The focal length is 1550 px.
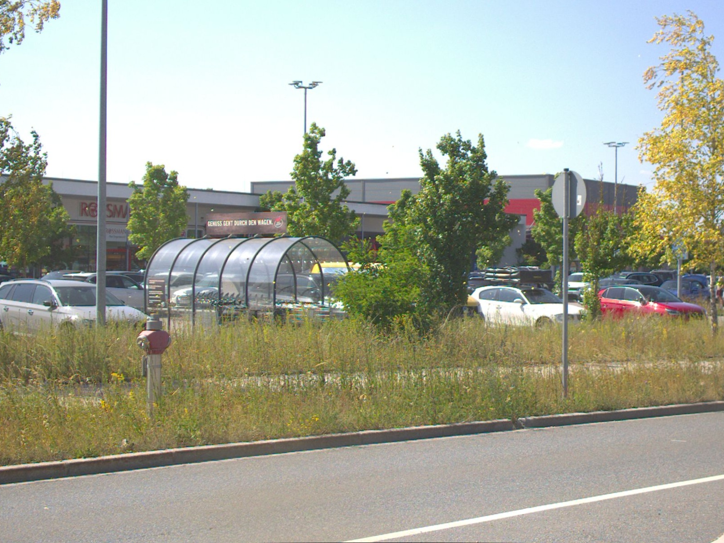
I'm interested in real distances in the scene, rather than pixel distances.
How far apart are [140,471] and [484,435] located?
398 cm

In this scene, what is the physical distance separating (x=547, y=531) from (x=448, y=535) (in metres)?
0.60

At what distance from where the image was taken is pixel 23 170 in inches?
800

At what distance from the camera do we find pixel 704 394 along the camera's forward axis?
18380mm

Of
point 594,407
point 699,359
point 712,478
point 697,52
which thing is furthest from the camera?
point 697,52

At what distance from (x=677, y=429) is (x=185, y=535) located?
7787 mm

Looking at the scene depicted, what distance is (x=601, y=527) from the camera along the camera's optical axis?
358 inches

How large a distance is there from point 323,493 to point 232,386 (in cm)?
491

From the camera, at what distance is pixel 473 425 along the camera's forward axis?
15107 millimetres

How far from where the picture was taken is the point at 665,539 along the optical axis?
8692 mm

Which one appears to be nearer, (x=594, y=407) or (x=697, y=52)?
(x=594, y=407)

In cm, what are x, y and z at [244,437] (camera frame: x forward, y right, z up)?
(1323, -100, -141)

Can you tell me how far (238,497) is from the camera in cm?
1046

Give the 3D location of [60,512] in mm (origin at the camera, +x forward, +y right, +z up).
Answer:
(9719, -1881, -1499)

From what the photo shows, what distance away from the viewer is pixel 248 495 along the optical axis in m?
10.4

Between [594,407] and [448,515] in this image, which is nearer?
[448,515]

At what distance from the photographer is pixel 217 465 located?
12.1m

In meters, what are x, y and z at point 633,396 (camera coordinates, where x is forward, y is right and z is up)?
(17.71, 3.11, -1.42)

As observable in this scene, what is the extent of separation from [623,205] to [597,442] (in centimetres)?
2552

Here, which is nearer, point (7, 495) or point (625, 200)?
point (7, 495)

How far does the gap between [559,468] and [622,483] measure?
1.07m

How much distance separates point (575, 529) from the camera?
9052mm

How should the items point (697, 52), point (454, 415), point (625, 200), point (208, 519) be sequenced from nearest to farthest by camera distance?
point (208, 519)
point (454, 415)
point (697, 52)
point (625, 200)
